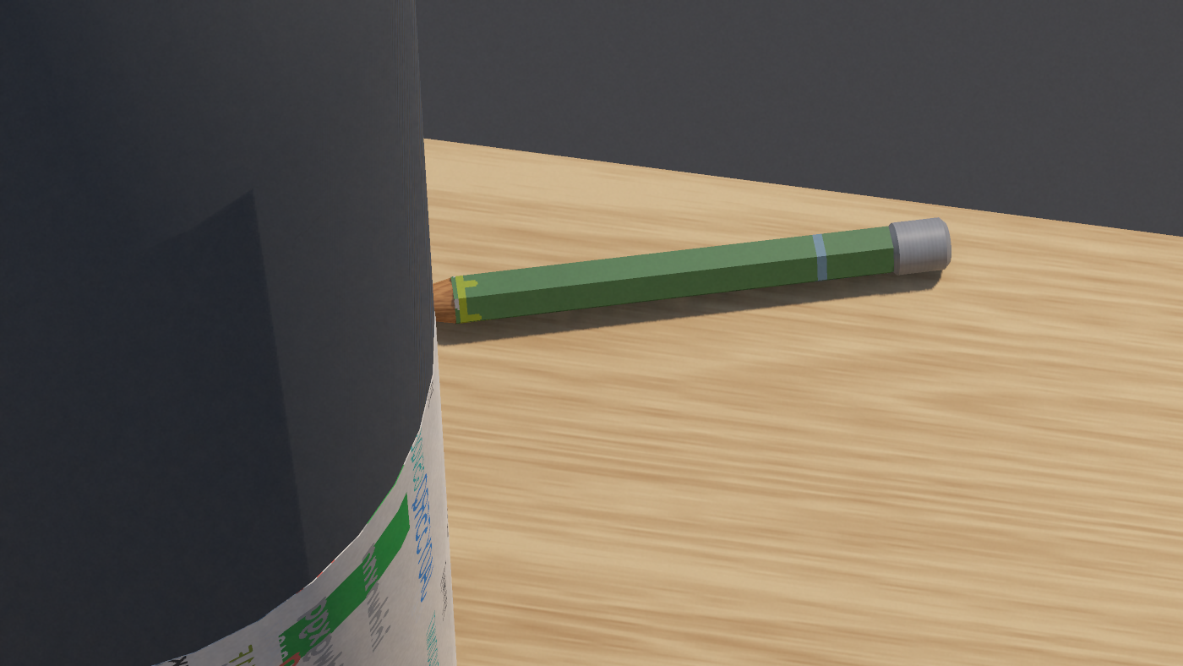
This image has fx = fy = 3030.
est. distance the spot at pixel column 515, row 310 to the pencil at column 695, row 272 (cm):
3.3
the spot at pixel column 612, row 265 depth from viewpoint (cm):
53.6
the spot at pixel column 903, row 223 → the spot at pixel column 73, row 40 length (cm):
30.1
